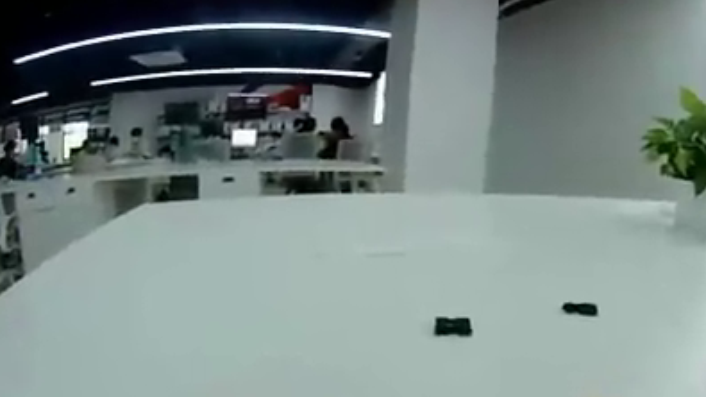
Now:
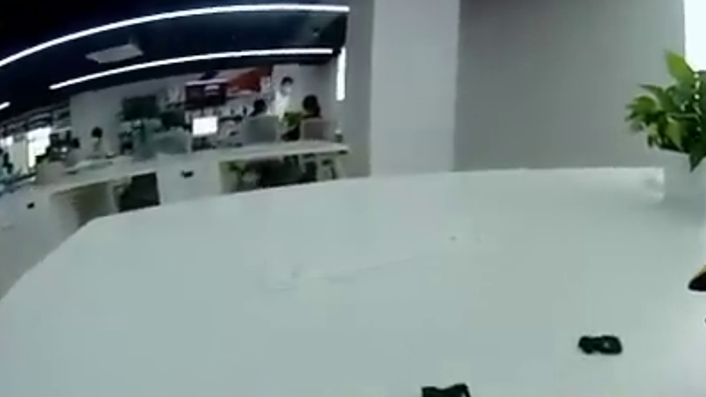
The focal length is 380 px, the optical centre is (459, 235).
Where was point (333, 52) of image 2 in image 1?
[372, 77]
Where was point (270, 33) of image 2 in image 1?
[312, 52]
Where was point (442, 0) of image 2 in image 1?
[481, 32]
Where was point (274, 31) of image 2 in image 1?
[316, 51]
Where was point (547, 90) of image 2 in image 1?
[578, 124]
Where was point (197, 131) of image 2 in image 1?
[235, 142]
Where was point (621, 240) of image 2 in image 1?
[621, 251]
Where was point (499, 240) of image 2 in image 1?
[513, 244]
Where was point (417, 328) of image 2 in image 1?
[437, 292]
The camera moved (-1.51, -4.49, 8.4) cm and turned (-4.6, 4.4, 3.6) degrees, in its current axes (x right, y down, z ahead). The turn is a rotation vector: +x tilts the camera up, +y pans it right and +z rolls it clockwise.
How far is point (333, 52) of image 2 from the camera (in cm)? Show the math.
Match in image 1: (372, 77)
Lens distortion: too large to triangulate
Depth ~ 484.8 cm
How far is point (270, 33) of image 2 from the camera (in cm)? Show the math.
Match in image 1: (312, 52)
Lens distortion: too large to triangulate
Depth ~ 430.8 cm
